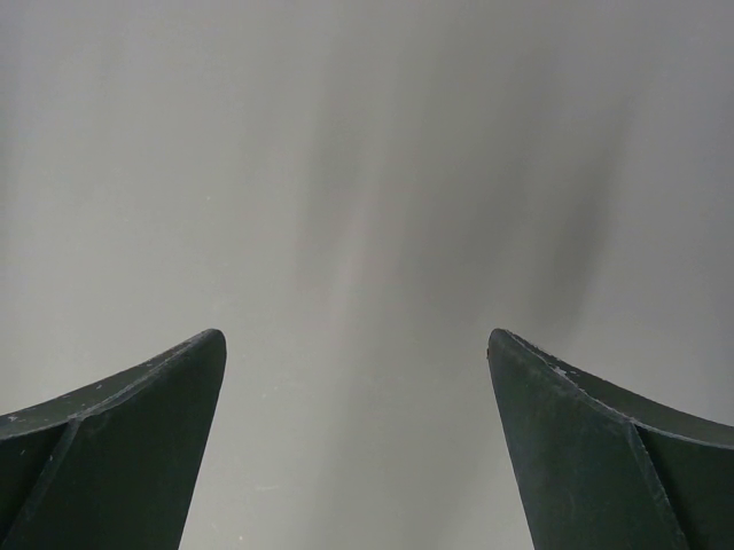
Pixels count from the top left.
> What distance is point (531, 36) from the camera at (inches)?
8.0
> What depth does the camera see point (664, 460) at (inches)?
2.5
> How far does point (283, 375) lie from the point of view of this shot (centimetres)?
27.0
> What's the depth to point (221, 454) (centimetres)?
29.7
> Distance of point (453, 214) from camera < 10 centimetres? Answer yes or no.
no
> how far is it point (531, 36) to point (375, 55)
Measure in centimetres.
7.6
